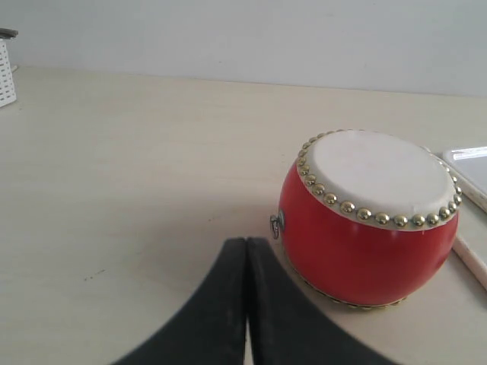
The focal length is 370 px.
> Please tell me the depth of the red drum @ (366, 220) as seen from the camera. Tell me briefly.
23.5 cm, roughly.
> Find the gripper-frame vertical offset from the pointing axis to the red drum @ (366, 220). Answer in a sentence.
Go 4.3 cm down.
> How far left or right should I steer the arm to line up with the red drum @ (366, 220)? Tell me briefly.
Around 7.6 cm to the right.
